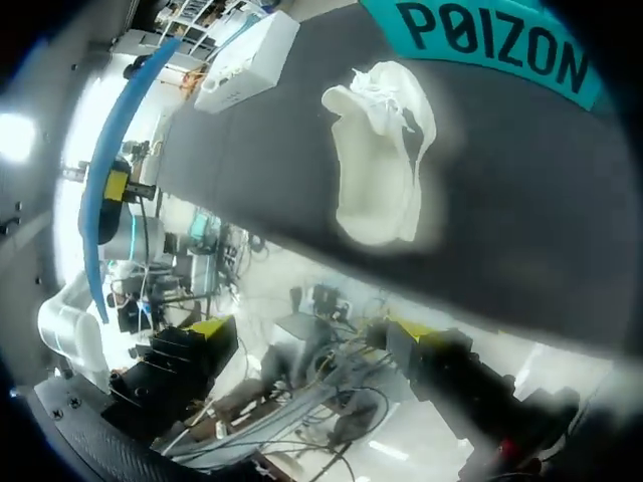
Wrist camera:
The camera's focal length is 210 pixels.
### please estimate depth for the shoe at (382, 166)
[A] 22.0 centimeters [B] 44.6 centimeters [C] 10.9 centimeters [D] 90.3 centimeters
A

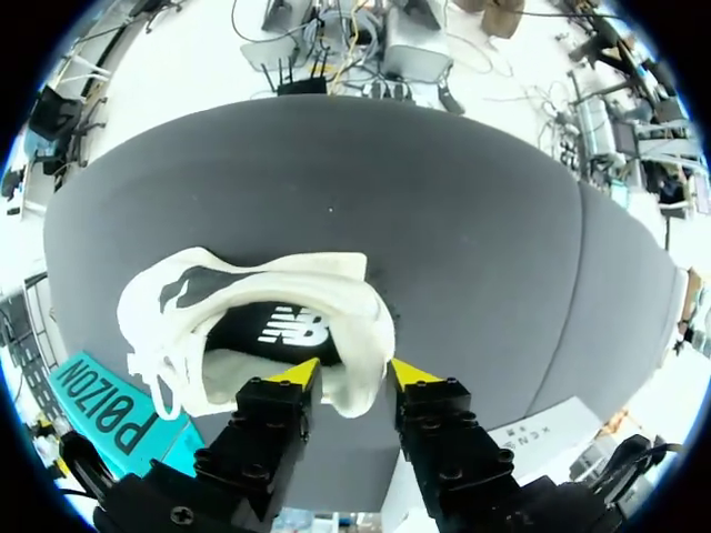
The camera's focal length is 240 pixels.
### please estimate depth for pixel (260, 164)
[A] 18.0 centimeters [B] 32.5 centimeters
A

